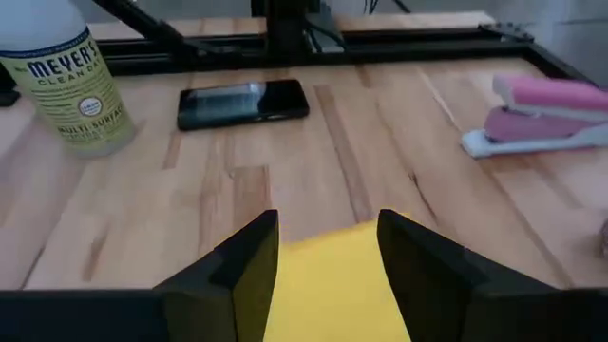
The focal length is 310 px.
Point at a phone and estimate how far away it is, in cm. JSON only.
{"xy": [264, 101], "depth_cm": 36.6}
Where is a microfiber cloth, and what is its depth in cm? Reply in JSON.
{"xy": [334, 304], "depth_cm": 20.8}
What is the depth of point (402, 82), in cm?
41.8
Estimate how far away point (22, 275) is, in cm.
22.1
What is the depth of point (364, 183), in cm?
29.0
